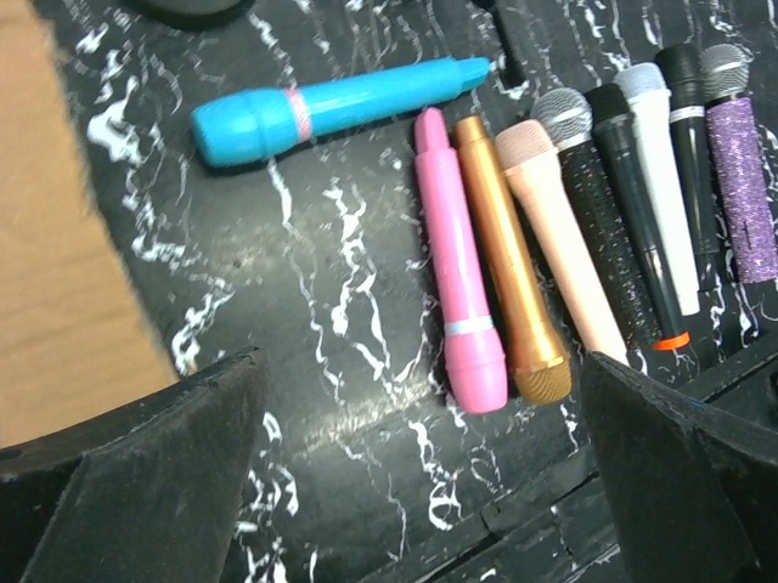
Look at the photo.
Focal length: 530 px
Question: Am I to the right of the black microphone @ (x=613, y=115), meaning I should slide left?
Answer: no

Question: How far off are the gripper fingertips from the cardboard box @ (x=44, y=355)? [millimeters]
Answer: 159 mm

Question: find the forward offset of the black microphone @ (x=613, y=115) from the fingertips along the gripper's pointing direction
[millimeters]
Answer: 320 mm

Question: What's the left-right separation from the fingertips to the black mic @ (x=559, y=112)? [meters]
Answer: 0.107 m to the right

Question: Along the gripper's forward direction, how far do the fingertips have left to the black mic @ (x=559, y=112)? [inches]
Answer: 12.0 in

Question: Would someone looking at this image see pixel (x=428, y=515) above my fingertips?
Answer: no

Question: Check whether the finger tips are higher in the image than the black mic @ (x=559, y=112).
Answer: no

